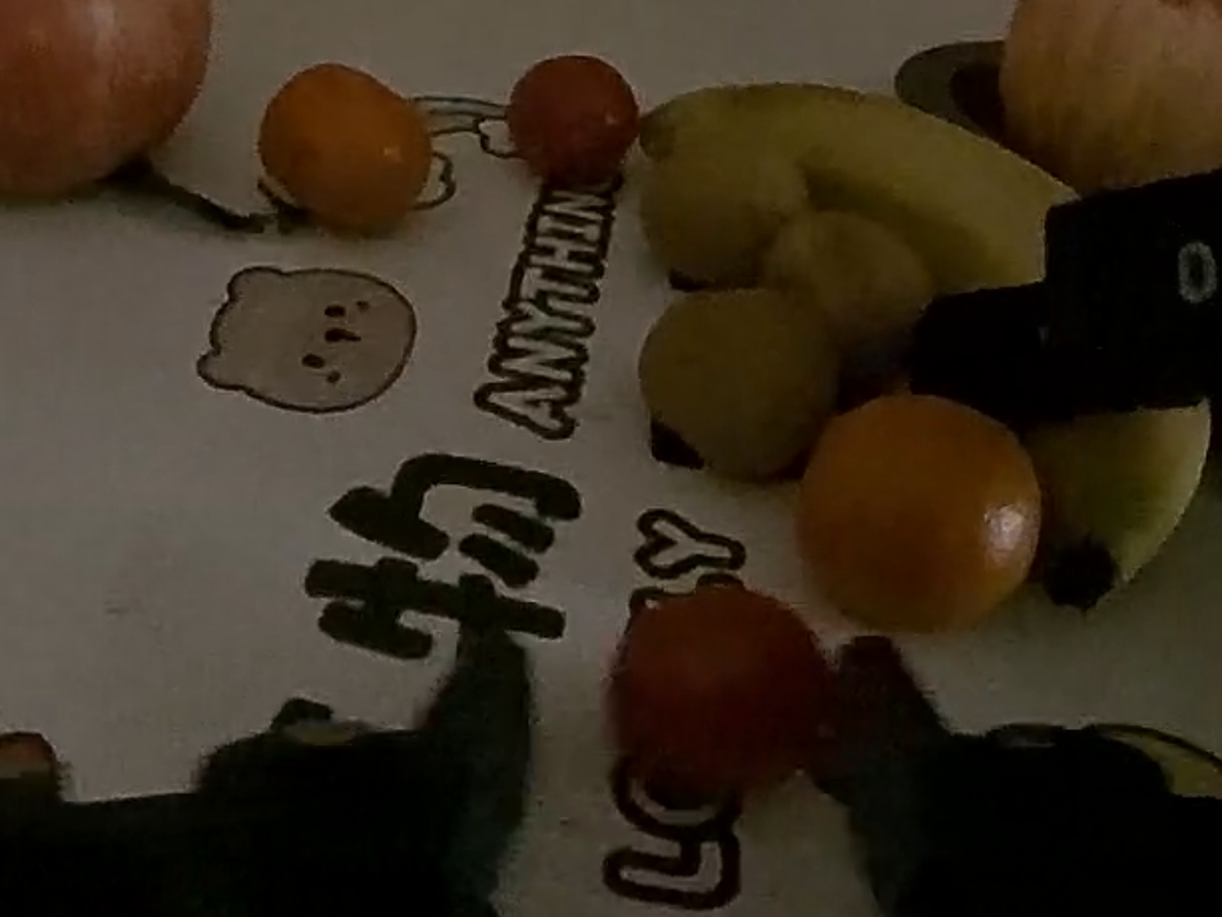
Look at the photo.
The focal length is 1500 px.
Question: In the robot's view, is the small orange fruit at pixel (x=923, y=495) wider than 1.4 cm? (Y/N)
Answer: Y

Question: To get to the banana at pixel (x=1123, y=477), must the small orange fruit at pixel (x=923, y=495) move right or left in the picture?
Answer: Right

